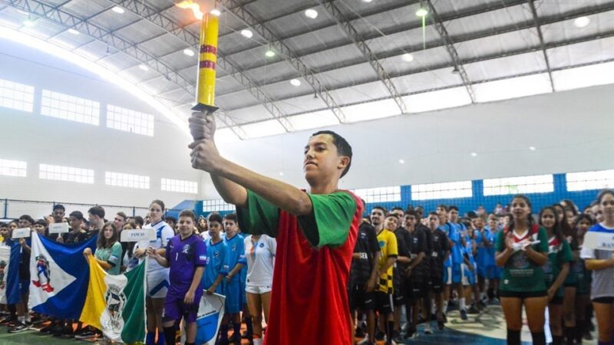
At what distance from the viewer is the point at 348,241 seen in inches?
62.4

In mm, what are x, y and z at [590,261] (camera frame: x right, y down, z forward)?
(2601, 820, 4082)

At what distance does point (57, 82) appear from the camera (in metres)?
19.3

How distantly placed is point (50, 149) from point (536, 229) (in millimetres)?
19827

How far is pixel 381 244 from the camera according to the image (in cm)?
621

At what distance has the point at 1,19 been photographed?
17.5 metres

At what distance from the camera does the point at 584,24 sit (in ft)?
44.9

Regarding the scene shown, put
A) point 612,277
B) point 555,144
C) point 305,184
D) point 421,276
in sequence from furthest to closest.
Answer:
point 305,184 → point 555,144 → point 421,276 → point 612,277

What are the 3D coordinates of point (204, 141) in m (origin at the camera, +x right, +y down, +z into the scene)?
(-0.27, -0.08, 1.16)

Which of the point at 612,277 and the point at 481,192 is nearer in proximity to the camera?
the point at 612,277

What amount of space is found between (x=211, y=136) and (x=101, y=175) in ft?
70.0

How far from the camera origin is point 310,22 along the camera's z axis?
15797mm

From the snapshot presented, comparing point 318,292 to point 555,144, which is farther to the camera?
point 555,144

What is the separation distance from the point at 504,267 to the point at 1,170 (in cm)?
1889

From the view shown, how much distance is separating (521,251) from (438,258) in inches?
125

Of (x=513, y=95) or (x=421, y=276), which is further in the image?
(x=513, y=95)

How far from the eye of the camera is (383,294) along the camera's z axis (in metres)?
6.00

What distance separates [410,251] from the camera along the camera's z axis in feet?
22.2

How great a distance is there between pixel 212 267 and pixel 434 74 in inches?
533

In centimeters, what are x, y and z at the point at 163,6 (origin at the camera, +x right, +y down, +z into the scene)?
(-518, -601, 1611)

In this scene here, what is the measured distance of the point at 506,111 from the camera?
16891mm

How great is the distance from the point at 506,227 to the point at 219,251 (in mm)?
3698

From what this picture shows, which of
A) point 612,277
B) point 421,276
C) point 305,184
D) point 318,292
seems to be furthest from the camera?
point 305,184
